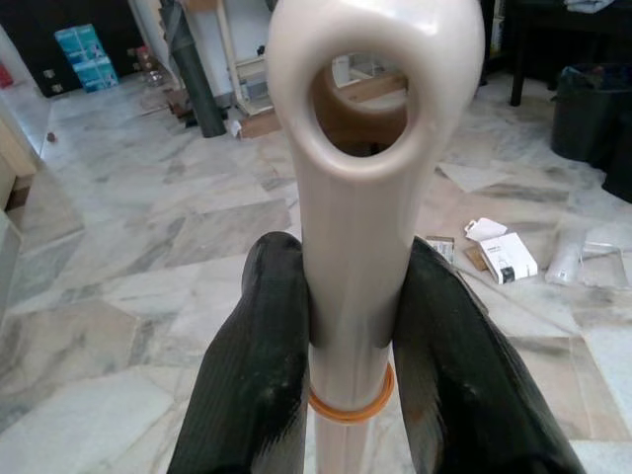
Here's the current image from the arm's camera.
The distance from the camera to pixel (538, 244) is 1160 millimeters.
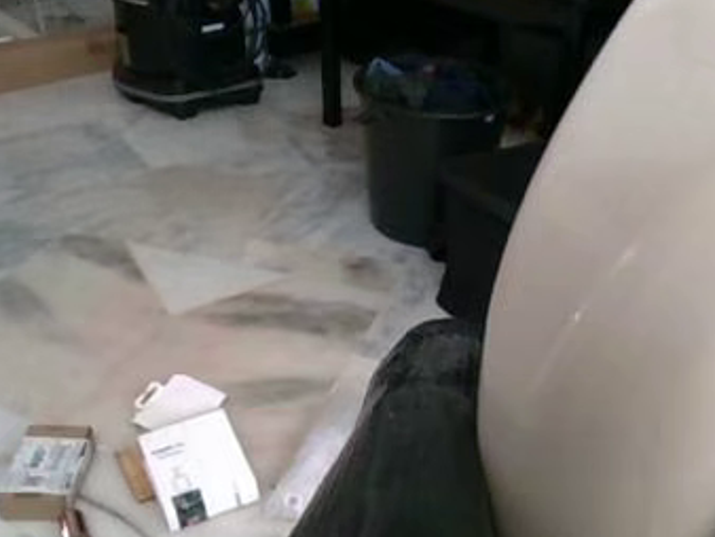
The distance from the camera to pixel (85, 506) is 1049 millimeters.
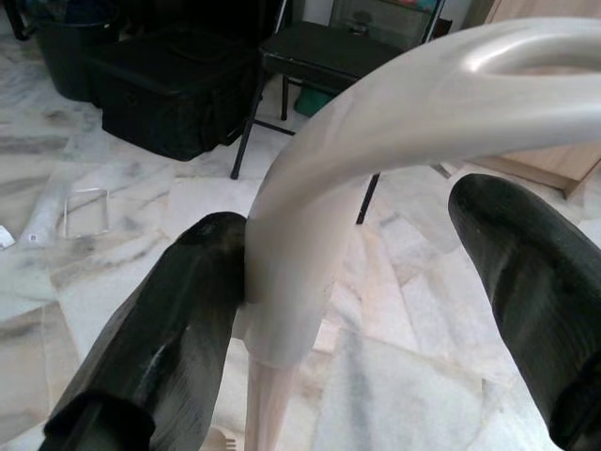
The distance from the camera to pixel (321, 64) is 920 millimeters.
